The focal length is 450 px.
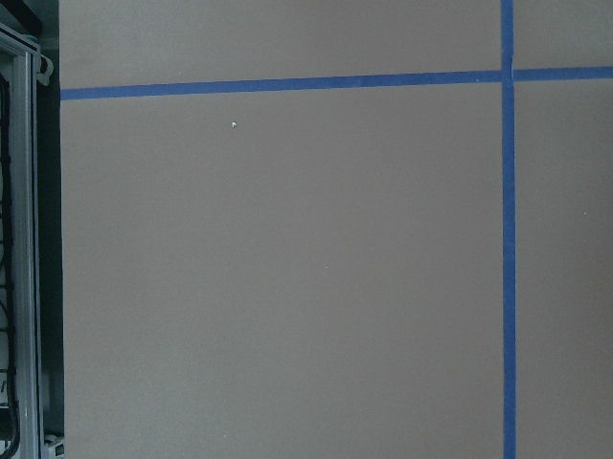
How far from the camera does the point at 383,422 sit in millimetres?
389

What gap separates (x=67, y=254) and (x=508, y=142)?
40.7cm

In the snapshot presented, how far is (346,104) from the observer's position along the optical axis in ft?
1.279

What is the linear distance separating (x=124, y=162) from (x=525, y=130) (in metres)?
0.355

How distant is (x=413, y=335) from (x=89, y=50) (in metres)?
0.392

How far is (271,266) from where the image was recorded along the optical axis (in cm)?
39.8

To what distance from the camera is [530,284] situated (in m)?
0.375

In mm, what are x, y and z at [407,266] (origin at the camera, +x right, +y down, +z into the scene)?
(87, 30, 386)

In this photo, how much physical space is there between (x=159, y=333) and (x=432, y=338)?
24.4cm

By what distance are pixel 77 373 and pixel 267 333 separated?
0.186 metres

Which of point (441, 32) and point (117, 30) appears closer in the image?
point (441, 32)

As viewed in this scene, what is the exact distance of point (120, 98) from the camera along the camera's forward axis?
1.345 ft

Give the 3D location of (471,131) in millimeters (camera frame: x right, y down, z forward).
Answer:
(140, -86, 379)

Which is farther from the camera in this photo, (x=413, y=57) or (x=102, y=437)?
(x=102, y=437)

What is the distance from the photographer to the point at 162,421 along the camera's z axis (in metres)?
0.409

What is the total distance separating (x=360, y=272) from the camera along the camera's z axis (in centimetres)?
39.0

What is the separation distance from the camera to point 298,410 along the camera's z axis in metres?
0.396

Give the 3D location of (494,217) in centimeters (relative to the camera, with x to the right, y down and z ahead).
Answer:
(15.9, -1.2, 37.8)

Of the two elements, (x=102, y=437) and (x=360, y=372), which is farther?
(x=102, y=437)

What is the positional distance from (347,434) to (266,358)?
9.7 centimetres

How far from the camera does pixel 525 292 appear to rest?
0.376 metres
